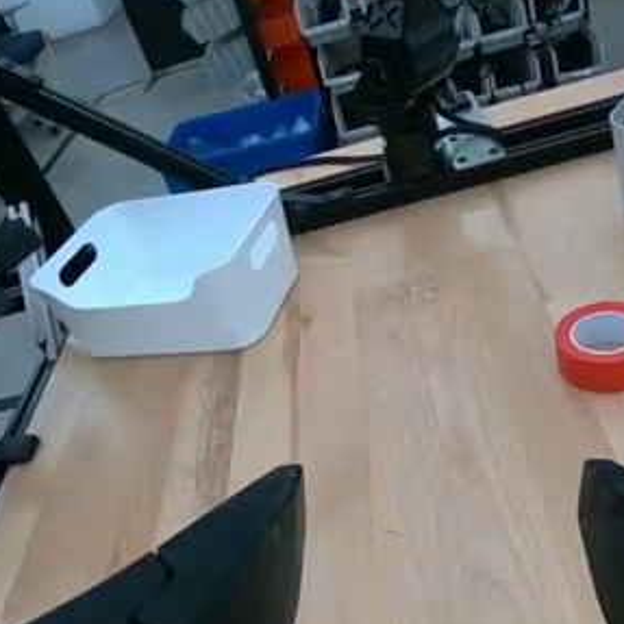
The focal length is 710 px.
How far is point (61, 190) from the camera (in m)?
3.51
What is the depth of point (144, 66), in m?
4.63
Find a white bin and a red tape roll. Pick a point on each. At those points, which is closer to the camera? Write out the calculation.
White bin: at (179, 292), depth: about 55.1 cm
Red tape roll: at (609, 331), depth: about 44.4 cm
Depths: 44.4 < 55.1
Closer to the camera: red tape roll
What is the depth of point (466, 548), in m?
0.37
